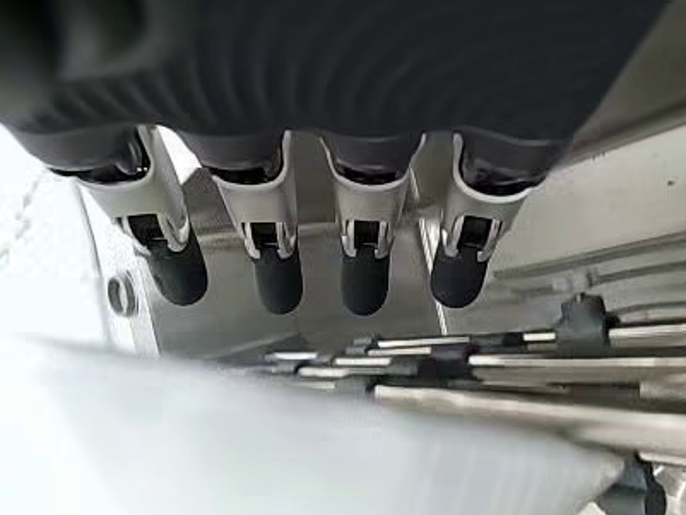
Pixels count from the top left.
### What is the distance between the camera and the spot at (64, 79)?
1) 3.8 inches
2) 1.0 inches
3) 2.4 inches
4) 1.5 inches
3

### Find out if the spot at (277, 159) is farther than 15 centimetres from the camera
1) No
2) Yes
1

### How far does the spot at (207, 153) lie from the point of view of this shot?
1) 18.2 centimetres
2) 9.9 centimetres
2

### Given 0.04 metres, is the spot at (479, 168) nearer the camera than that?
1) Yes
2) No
2

